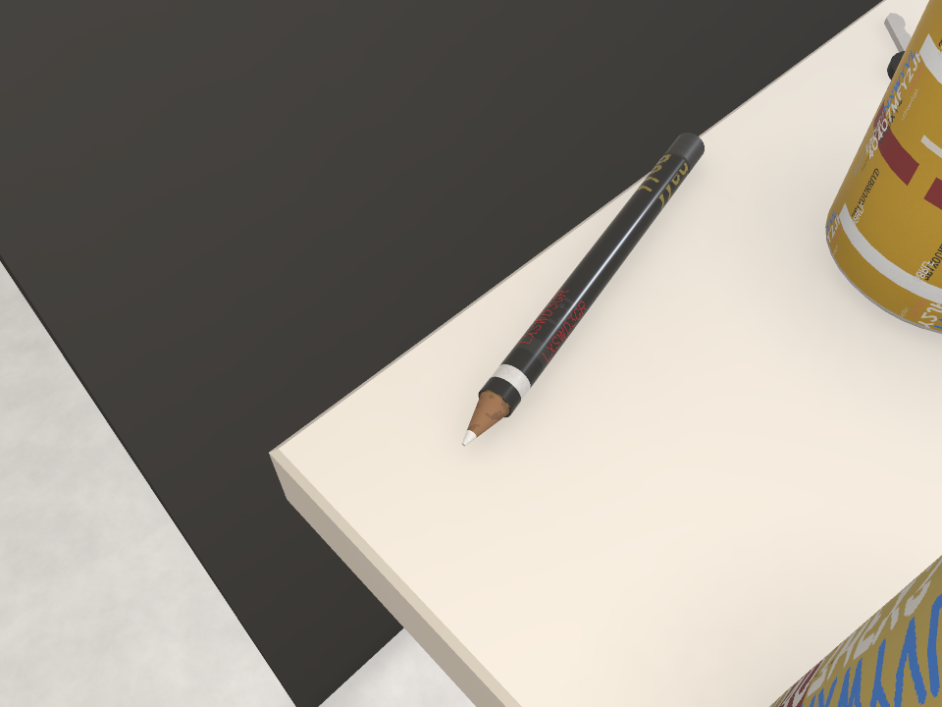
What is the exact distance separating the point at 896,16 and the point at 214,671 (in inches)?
41.40

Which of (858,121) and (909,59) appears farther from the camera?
(858,121)

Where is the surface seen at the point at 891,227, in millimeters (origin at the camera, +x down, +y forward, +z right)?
(-32, 211, 108)

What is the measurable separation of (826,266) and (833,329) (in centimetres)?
2.4

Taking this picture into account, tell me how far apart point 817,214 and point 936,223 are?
0.056 meters

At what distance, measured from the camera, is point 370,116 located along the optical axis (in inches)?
18.68

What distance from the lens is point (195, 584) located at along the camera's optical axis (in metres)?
1.136

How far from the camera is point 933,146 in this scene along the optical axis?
19.1 cm

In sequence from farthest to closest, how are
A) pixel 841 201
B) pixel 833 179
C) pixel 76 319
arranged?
pixel 76 319, pixel 833 179, pixel 841 201

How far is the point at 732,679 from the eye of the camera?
0.171 meters

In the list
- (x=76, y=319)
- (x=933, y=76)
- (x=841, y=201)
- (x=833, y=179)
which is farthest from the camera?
(x=76, y=319)

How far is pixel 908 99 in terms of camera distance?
0.644ft

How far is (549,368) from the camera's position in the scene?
0.718ft

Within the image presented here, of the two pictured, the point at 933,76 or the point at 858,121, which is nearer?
the point at 933,76

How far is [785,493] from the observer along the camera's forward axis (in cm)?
19.7

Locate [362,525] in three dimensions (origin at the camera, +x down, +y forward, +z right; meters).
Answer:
(0.040, 0.192, -0.025)

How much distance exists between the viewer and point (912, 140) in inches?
7.75

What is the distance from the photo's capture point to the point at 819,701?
121mm

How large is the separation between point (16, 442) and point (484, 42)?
3.594ft

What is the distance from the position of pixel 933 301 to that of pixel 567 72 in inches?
16.77

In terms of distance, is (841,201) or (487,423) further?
(841,201)

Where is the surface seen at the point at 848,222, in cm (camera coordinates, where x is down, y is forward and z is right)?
(-3.6, 22.7, 10.4)

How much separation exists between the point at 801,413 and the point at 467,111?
14.94 inches
